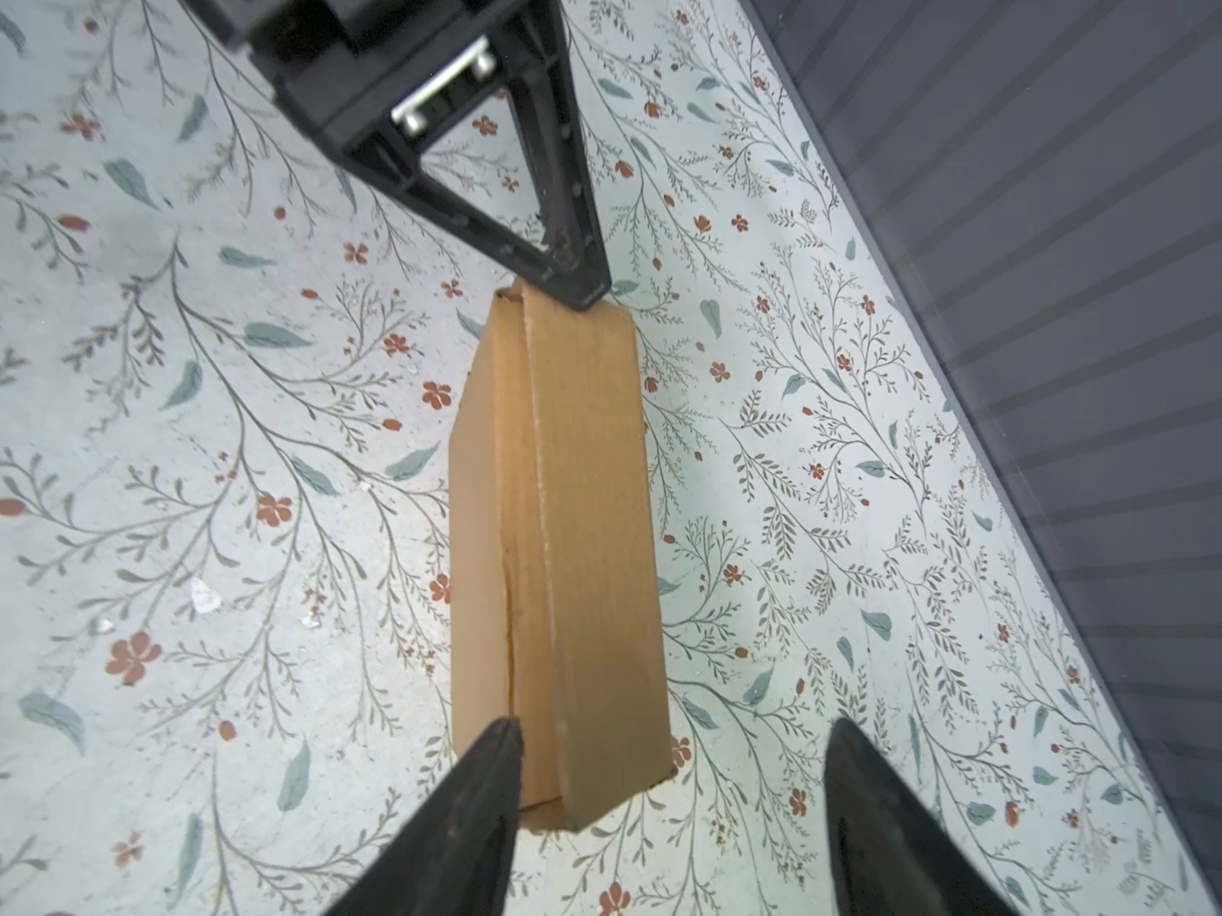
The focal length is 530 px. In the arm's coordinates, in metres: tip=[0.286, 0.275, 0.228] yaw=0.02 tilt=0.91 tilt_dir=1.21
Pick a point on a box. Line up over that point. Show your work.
Box: at (571, 519)
Going straight down, the gripper lands at: (578, 718)
Gap right in the picture ≈ -0.006 m
Gap up in the picture ≈ 0.049 m
Picture right, in the arm's axes = (cos(yaw), sin(yaw)) = (cos(0.02), sin(0.02)) = (1.000, 0.020)
Picture up, in the arm's axes = (-sin(yaw), cos(yaw)) = (-0.020, 1.000)
Move = gap right × picture right + gap up × picture up = -0.006 × (1.000, 0.020) + 0.049 × (-0.020, 1.000) = (-0.007, 0.049) m
Goal = tip + move = (0.286, 0.275) + (-0.007, 0.049) = (0.279, 0.324) m
Length of the move = √((-0.007)² + 0.049²) = 0.049 m
Lined up already (within 0.02 m)? 0.049 ≥ 0.02, so no
